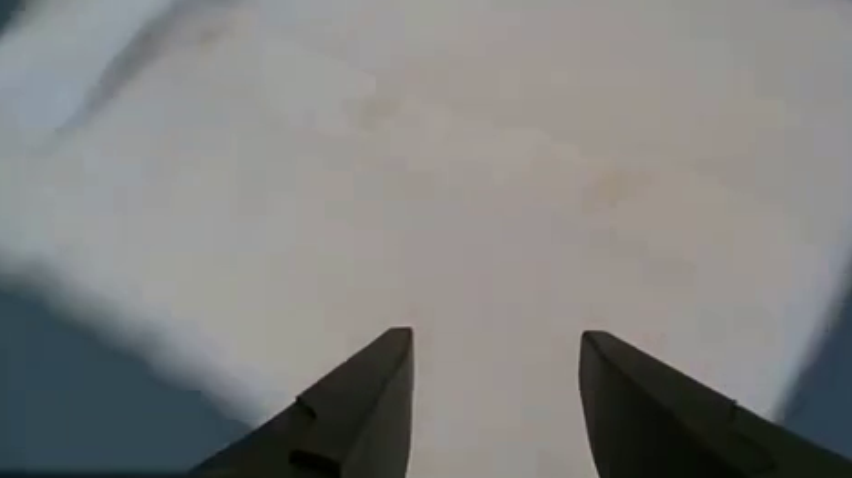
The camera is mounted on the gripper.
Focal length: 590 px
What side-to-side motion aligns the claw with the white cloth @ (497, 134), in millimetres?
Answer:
16 millimetres right.
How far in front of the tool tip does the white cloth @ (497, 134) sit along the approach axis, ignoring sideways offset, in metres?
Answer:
Approx. 0.164 metres.
